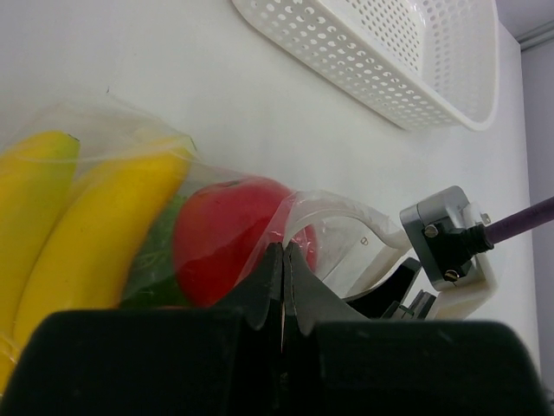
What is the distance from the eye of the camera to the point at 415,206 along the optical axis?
0.15m

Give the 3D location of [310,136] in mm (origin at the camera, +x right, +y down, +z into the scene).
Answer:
(28, -69, 323)

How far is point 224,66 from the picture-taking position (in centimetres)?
27.5

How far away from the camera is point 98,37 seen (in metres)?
0.22

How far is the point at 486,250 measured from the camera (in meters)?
0.13

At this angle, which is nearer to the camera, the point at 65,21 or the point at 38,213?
the point at 38,213

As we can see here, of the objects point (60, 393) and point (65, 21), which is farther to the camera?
point (65, 21)

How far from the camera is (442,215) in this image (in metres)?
0.14

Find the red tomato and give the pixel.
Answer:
(221,238)

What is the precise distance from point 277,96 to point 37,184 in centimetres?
20.1

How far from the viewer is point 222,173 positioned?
0.26 meters

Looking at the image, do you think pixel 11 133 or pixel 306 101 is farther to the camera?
pixel 306 101

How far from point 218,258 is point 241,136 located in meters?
0.13

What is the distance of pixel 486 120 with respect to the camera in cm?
36.7

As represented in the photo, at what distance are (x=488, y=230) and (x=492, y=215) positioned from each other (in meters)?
0.48

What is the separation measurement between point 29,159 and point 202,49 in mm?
152

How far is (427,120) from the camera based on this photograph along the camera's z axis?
1.197 feet

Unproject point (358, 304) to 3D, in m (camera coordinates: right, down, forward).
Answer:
(0.050, 0.063, 0.220)
